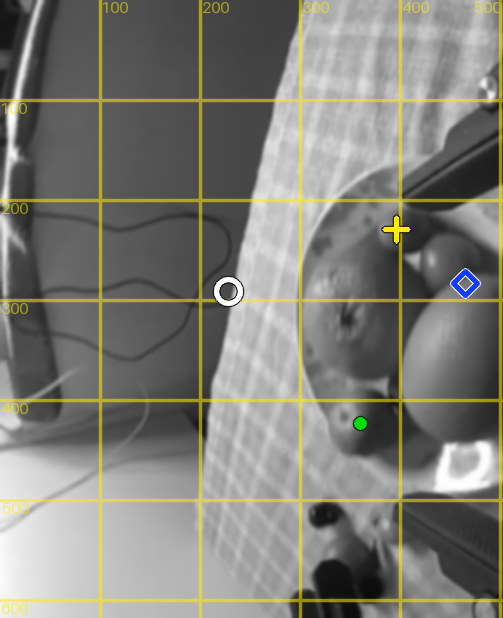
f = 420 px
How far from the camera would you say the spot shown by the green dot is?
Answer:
It's roughly 20.7 cm from the lens.
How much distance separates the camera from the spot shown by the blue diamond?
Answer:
The spot shown by the blue diamond sits about 15.2 cm away.
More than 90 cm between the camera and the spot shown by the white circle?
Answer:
no
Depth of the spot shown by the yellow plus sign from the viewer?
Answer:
Estimated at 20.1 cm.
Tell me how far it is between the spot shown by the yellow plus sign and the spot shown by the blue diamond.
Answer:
5.9 cm
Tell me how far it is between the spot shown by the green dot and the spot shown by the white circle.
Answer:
Just about 52.1 cm.
